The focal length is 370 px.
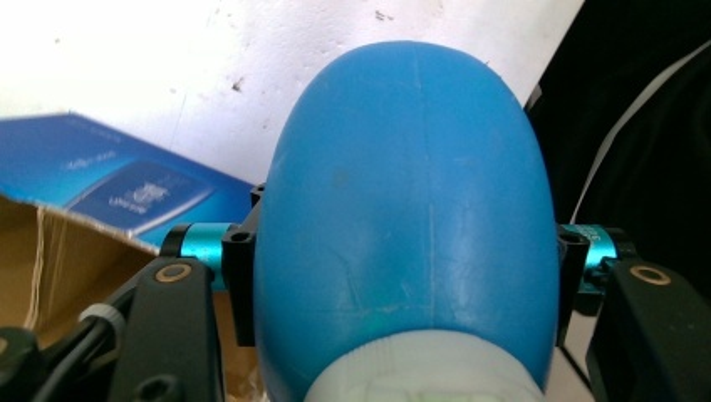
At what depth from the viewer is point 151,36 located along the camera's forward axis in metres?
0.32

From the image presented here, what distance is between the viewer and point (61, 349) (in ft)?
0.20

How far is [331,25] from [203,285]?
30.8 cm

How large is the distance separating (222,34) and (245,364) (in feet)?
0.91

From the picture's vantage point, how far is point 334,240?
0.213 ft

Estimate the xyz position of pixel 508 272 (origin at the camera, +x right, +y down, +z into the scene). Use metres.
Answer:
(0.027, 0.013, 0.064)

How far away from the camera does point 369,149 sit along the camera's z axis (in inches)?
2.74

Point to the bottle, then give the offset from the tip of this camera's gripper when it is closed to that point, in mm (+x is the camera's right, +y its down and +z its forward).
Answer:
[403,210], offset (-1, 0, -47)

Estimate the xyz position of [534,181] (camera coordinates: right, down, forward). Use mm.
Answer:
(36, -4, 73)

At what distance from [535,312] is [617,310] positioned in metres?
0.02

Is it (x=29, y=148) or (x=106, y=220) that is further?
(x=29, y=148)

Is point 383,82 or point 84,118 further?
point 84,118

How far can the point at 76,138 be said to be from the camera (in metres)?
0.29

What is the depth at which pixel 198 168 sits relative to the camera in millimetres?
344

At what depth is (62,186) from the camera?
0.724 ft

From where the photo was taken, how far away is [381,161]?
0.224 ft

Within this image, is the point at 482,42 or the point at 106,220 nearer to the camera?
the point at 106,220

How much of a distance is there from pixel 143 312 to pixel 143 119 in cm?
33.9
